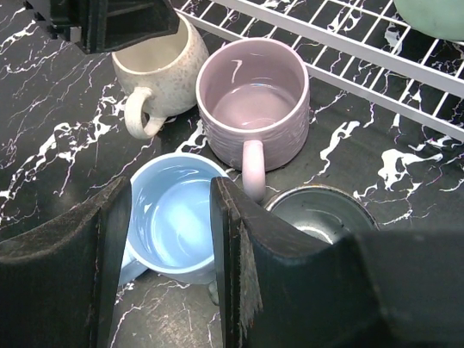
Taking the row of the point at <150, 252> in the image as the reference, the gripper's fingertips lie above it.
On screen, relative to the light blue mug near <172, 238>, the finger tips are higher.
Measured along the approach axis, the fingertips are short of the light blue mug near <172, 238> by 0.032 metres.
